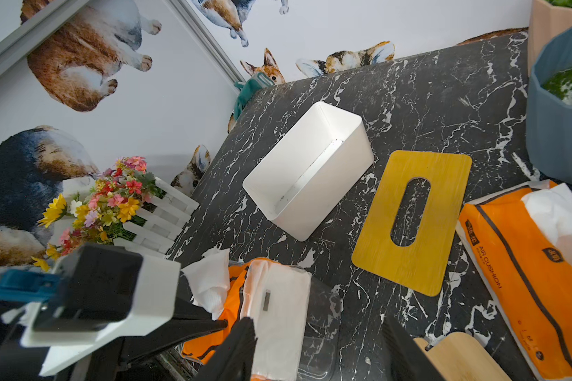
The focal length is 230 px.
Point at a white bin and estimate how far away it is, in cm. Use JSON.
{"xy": [322, 169], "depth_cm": 36.4}
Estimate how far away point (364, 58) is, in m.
0.625
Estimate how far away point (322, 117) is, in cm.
47.7
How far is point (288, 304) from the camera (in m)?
0.247
